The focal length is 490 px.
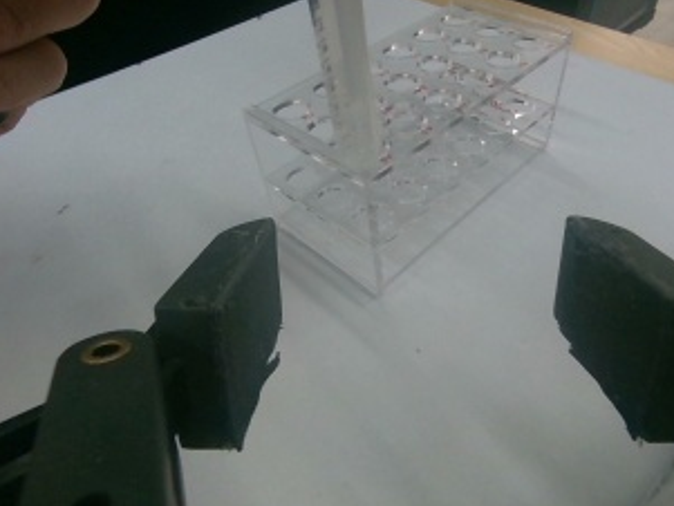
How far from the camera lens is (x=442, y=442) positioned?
18.3 cm

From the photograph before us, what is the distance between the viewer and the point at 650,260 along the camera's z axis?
0.076 metres

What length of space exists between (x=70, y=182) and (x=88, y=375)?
303 millimetres

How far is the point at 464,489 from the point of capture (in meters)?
0.170

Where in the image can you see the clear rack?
[404,133]

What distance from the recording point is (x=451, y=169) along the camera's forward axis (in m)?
0.244

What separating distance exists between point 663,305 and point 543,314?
0.507 ft

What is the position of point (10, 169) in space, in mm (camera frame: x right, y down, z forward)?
(-217, -56, 347)

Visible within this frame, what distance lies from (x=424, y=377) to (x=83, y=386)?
0.520 ft

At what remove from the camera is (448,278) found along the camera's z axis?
0.236m

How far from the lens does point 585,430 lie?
177 millimetres

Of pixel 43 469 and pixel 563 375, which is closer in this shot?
pixel 43 469

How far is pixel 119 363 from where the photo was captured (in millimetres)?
67

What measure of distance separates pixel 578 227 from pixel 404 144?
119mm

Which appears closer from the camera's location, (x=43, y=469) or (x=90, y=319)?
(x=43, y=469)

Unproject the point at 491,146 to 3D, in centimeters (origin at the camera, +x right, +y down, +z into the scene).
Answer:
(8.3, -5.7, 25.5)

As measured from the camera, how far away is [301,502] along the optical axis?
176 mm

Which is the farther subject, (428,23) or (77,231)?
(77,231)
